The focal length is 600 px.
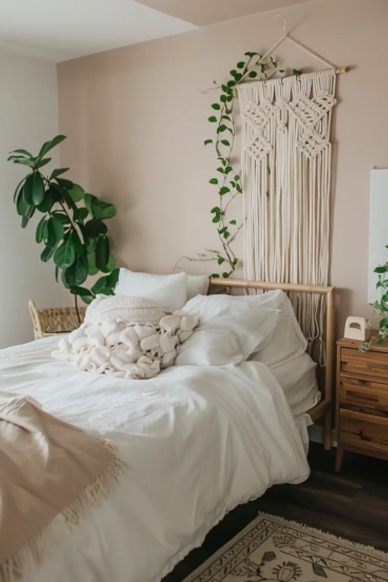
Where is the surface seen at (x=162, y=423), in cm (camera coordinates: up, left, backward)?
(-49, 12, -225)

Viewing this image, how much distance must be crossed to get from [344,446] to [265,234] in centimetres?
128

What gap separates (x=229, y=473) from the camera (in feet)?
7.76

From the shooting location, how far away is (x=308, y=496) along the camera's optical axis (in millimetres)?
2902

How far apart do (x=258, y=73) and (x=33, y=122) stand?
1859 millimetres

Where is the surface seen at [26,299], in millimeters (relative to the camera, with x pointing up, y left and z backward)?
(-62, 1269, -4569)

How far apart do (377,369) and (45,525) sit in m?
1.81

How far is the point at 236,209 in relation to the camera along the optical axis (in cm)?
371

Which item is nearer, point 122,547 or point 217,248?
point 122,547

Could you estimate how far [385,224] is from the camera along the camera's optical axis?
3136 millimetres

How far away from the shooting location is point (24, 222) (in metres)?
3.99

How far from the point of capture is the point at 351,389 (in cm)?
302

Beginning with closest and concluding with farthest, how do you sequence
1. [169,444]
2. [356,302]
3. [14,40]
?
[169,444]
[356,302]
[14,40]

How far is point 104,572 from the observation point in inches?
69.9

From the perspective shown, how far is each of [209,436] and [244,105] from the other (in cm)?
207

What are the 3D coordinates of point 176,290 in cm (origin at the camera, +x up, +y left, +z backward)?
(0, 10, -358)

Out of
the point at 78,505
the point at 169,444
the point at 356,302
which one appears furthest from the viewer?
the point at 356,302

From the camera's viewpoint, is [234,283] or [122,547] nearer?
[122,547]

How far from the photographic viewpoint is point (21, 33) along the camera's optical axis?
391 cm

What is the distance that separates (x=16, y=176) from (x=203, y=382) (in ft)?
8.33

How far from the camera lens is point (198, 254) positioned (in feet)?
12.8

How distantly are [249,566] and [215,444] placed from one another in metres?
0.48

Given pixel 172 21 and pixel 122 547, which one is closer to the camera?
pixel 122 547
